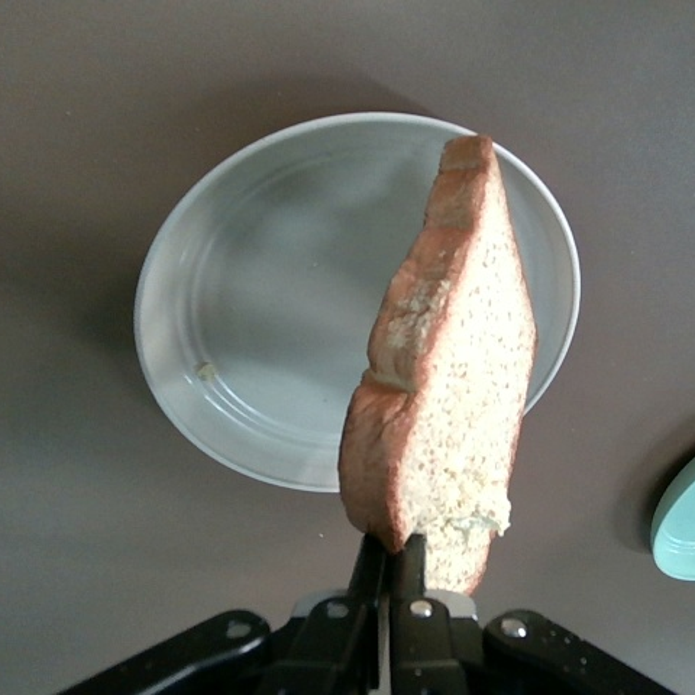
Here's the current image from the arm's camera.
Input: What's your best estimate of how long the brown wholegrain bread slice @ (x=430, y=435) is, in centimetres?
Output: 12 centimetres
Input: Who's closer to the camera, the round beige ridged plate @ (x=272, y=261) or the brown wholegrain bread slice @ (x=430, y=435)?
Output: the brown wholegrain bread slice
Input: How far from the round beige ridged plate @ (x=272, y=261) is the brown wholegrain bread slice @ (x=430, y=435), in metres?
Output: 0.13 metres
